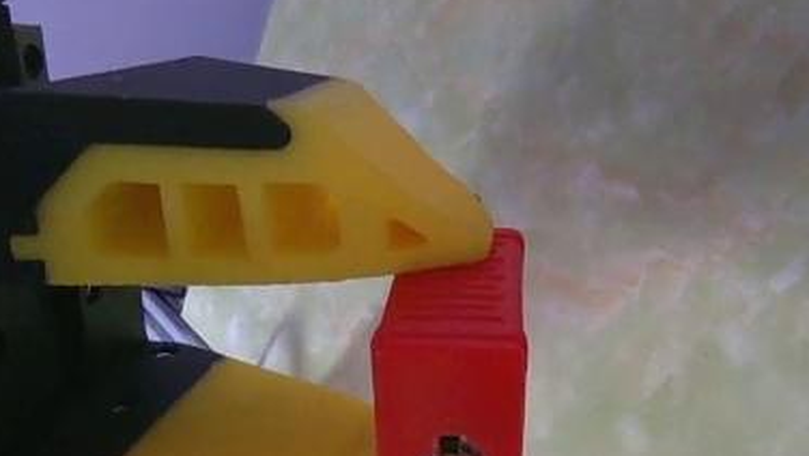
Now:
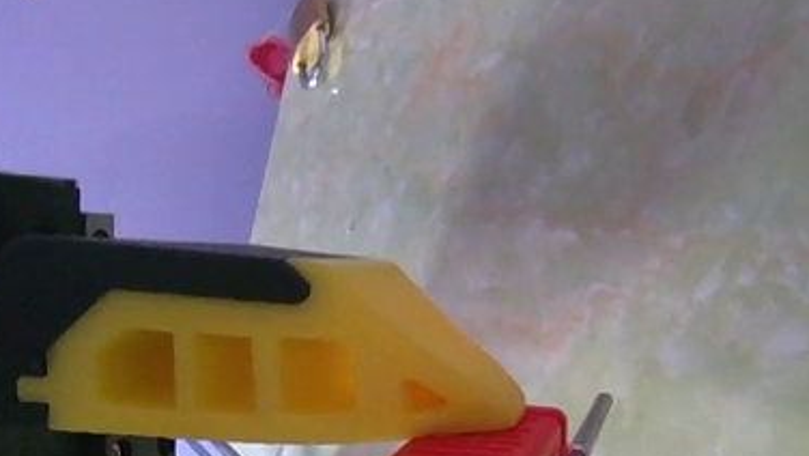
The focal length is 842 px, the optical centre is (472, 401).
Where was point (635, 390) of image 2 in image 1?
[689, 370]
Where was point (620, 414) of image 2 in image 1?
[669, 391]
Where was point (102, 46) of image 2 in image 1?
out of view
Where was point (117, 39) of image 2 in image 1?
out of view
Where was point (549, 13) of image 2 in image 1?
out of view
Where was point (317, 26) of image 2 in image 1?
out of view
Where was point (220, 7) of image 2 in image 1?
out of view
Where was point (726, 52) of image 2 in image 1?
out of view
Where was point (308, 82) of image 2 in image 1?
out of view
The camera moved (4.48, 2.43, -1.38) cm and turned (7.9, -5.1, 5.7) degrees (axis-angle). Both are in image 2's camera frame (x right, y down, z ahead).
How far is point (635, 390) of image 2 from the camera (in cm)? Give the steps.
Match in image 1: (689, 370)
Lens distortion: small
Without the rotation = (689, 370) rotated by (-7.9, 5.1, -5.7) degrees = (773, 461)
Shift in x = 773 − 635 = 138 px
Pixels from centre = 773 − 472 = 301 px
Depth = (focal length × move right − pixels from centre × move ahead) ÷ shift = (842 × 4.48 − 301 × (-1.38)) ÷ 138 = (3772.16 − (-415.38)) ÷ 138 = 4187.54 ÷ 138 = 30.3 cm
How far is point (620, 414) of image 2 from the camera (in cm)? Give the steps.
Match in image 1: (669, 391)
Lens distortion: small
Without the rotation = (669, 391) rotated by (-7.9, 5.1, -5.7) degrees = (755, 485)
Shift in x = 755 − 620 = 135 px
Pixels from centre = 755 − 472 = 283 px
Depth = (focal length × move right − pixels from centre × move ahead) ÷ shift = (842 × 4.48 − 283 × (-1.38)) ÷ 135 = (3772.16 − (-390.54)) ÷ 135 = 4162.7 ÷ 135 = 30.8 cm
